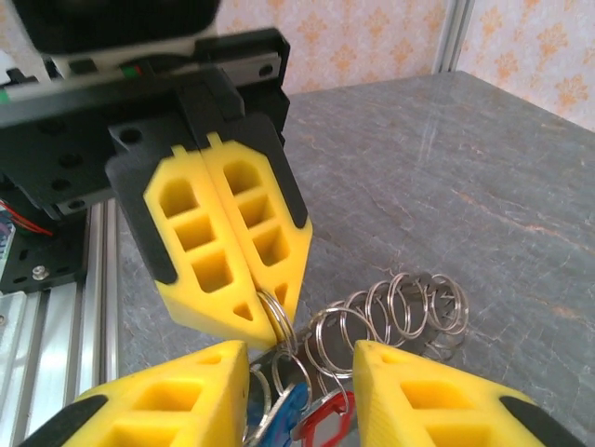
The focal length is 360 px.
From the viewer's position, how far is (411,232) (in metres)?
0.39

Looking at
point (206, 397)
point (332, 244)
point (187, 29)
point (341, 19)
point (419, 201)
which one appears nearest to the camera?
point (206, 397)

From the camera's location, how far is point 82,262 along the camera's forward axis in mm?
347

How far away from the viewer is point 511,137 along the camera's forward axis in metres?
0.56

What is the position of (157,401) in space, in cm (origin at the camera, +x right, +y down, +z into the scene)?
(-2.8, 3.6, 7.1)

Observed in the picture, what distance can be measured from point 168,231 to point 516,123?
2.146ft

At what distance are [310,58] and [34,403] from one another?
682 millimetres

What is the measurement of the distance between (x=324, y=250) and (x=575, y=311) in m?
0.23

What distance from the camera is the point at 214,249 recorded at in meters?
0.10

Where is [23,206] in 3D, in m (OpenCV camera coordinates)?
(-0.268, -0.014, 0.347)

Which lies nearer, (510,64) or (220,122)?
(220,122)

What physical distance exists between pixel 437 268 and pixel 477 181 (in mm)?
178

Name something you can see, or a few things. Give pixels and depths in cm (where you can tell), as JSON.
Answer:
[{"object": "blue tag", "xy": [284, 410], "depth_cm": 10.6}, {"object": "red tag", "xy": [325, 422]}]

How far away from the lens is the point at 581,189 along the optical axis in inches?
17.88

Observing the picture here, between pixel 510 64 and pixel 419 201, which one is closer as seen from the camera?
pixel 419 201

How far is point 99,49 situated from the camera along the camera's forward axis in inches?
3.54

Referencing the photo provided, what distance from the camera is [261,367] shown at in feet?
0.36

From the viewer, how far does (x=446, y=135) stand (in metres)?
0.56
